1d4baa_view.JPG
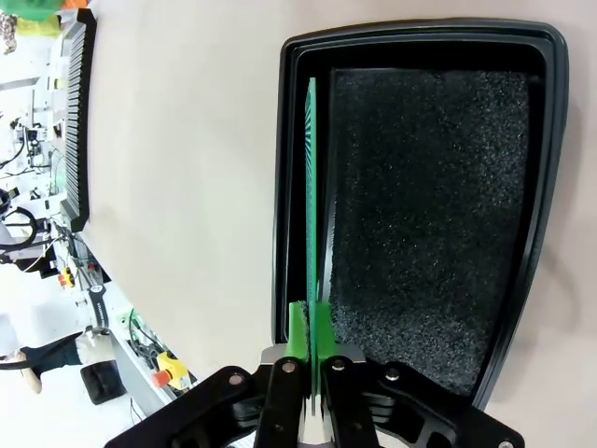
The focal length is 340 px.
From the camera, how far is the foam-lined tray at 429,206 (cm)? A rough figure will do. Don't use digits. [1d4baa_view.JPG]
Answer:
fifteen centimetres
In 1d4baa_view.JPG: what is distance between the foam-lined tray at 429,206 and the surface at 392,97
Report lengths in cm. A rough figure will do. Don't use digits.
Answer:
six centimetres
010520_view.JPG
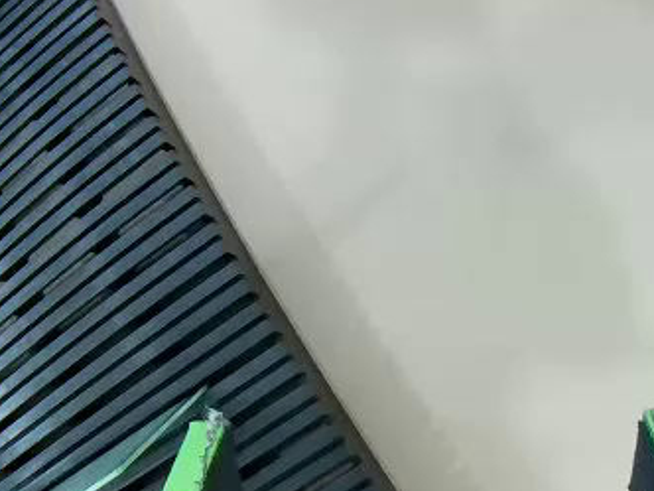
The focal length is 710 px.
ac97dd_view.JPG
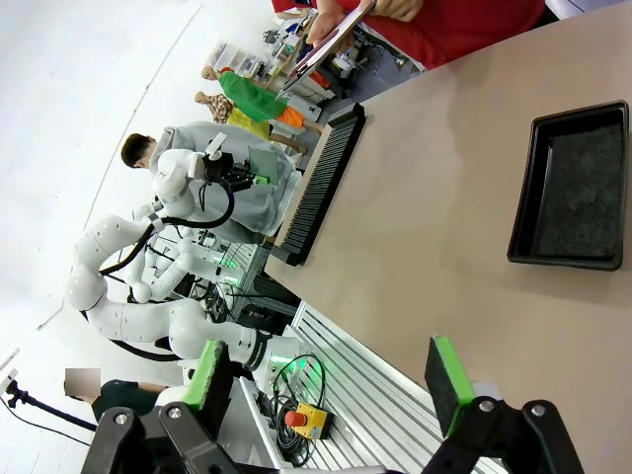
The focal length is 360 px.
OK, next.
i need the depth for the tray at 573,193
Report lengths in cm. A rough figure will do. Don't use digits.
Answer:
thirty-two centimetres
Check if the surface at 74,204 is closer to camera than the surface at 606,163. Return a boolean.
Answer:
false
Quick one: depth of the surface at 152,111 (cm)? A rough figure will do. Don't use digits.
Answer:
four hundred twenty-seven centimetres
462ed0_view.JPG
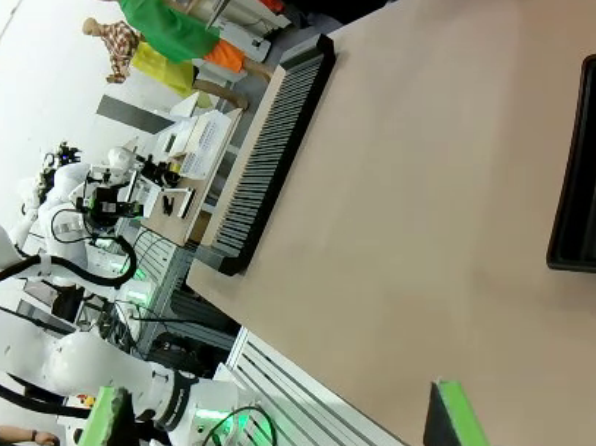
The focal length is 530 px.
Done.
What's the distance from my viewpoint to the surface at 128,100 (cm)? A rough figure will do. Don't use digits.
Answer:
four hundred eighty-seven centimetres
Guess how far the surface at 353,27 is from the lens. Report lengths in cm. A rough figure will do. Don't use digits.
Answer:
ninety-five centimetres
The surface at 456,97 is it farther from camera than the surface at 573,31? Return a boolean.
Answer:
true
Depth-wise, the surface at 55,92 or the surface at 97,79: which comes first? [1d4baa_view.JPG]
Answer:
the surface at 97,79
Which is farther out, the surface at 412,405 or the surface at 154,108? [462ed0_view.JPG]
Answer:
the surface at 154,108
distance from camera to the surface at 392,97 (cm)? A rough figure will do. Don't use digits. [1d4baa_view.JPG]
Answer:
fifteen centimetres
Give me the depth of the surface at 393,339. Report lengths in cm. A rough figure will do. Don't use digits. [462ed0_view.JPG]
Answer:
fifty-two centimetres
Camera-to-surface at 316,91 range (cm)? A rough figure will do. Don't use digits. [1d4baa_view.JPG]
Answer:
eighteen centimetres
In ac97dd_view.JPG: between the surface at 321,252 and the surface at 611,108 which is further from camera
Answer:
the surface at 321,252
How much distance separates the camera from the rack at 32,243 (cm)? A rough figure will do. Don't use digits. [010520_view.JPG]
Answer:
twenty-six centimetres
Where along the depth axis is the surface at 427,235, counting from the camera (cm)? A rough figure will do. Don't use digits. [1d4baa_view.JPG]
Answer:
fifteen centimetres
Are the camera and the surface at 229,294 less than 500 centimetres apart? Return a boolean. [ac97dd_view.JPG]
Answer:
true
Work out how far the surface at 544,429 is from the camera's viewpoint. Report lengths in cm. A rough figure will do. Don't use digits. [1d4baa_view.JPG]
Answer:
twelve centimetres
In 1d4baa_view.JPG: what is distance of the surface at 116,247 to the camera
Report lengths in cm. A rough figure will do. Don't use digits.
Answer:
fifty-three centimetres
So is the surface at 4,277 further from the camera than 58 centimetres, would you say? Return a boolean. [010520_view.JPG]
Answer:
false
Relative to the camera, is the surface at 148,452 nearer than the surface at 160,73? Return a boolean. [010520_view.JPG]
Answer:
true
